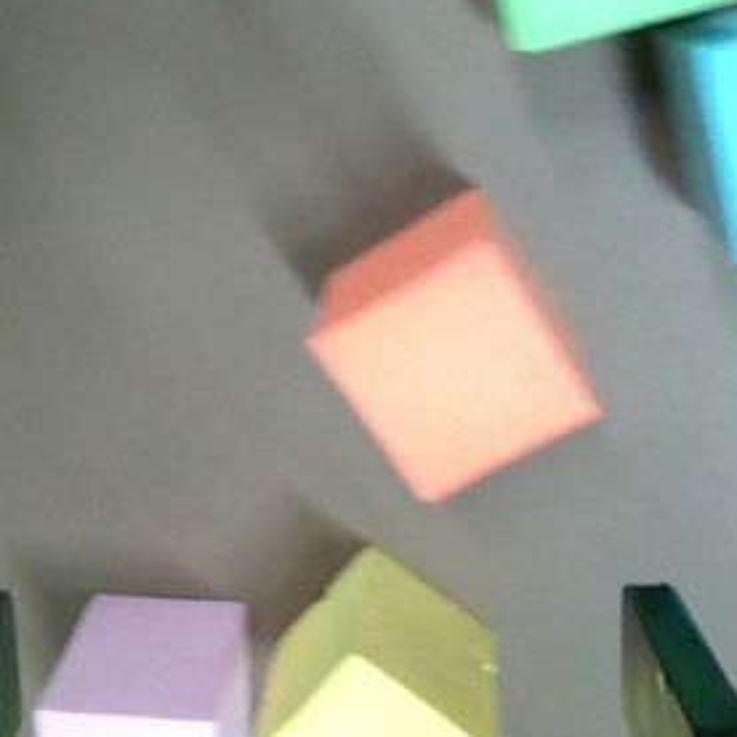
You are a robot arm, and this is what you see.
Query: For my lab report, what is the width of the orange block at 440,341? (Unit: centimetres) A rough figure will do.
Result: 6
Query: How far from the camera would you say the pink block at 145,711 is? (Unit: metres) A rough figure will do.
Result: 0.33
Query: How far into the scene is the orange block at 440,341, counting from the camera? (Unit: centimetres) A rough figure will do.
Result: 29
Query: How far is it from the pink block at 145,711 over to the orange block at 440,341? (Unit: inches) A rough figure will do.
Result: 6
